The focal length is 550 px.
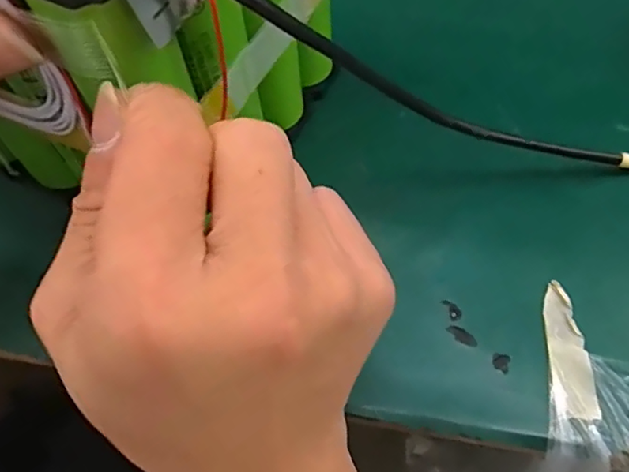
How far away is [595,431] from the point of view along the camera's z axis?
20.7 centimetres

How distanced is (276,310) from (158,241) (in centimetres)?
2.9

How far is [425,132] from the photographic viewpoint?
0.958 ft

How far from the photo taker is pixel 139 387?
4.78 inches

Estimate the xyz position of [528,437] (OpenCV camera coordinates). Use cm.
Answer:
(8.5, 8.1, 21.2)

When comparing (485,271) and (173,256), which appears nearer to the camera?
(173,256)

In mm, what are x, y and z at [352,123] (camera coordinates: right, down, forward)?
(21, -60, 295)

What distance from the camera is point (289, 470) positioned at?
16.7 cm

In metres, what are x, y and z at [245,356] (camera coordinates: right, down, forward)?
(-0.015, 0.026, 0.124)

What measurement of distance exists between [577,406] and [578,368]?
16 mm

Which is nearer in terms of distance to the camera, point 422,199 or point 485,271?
point 485,271

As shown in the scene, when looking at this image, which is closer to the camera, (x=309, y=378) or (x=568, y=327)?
(x=309, y=378)

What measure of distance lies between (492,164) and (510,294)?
0.074 m

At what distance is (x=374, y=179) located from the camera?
27.9 centimetres

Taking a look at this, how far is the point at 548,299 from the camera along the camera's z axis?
0.776ft

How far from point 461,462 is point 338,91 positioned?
0.659 metres

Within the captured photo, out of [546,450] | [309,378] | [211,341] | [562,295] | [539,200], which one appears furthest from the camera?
[539,200]

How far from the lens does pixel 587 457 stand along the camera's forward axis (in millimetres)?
207

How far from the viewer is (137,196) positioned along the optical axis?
126 mm

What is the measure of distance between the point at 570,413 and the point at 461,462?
63.5 centimetres

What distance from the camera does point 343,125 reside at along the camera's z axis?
29.4cm

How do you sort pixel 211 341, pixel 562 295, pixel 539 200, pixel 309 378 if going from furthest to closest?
pixel 539 200
pixel 562 295
pixel 309 378
pixel 211 341

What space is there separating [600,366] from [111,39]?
8.41 inches
